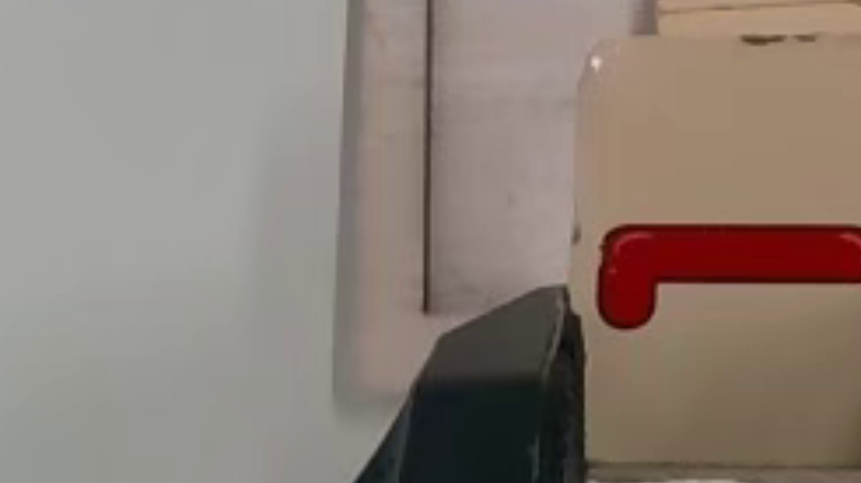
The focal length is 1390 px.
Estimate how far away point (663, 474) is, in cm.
9.8
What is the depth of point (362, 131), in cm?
16.9
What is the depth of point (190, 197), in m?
0.167
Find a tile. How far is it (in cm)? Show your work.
Location: (747, 176)
Edges: (746, 473), (756, 47)
Size in pixels = sqrt((756 - 746)**2 + (473 - 47)**2) = 426 px
Actual size ~ 3.2 cm
Depth = focal length * actual size / size in pixels = 1390 * 3.2 / 426 = 10.4 cm
